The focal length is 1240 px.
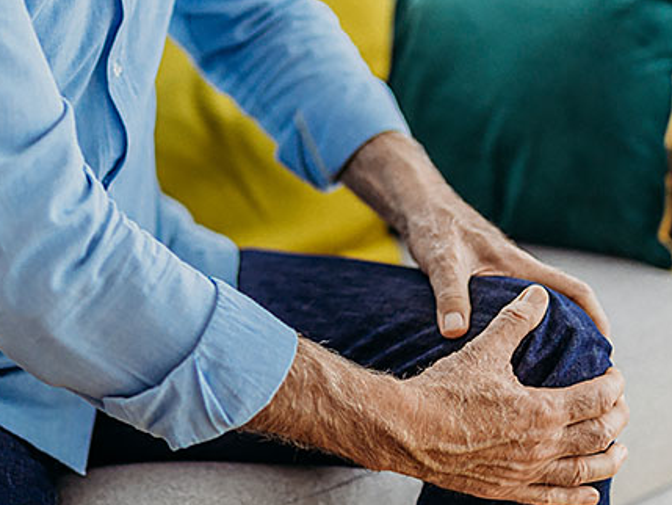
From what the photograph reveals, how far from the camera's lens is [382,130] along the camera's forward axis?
48.3 inches

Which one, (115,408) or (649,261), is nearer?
(115,408)

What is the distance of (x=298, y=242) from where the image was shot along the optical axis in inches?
57.1

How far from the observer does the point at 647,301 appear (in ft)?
4.47

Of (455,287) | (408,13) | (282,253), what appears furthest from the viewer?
(408,13)

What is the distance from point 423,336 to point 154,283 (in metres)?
0.30

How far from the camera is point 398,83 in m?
1.56

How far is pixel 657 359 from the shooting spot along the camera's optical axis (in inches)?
51.7

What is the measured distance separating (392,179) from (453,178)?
333mm

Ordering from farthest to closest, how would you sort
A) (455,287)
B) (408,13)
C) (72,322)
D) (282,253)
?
(408,13)
(282,253)
(455,287)
(72,322)

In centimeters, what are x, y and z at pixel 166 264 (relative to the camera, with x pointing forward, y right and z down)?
(84, -12, 1)

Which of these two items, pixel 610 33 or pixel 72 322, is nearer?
pixel 72 322

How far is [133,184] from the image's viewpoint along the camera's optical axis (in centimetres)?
107

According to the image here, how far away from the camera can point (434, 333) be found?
41.1 inches

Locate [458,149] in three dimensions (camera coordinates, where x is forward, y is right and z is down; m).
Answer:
(1.51, 0.15, -0.12)

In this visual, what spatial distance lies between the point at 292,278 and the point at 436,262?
15 cm

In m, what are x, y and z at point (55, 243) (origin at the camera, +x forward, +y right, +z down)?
(0.79, -0.18, -0.01)

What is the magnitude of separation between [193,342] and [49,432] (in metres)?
0.22

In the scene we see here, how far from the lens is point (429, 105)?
1530 mm

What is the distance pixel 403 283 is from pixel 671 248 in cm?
47

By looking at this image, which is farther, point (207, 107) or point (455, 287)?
point (207, 107)

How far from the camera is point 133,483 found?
3.42 feet

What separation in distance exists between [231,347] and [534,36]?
748 millimetres
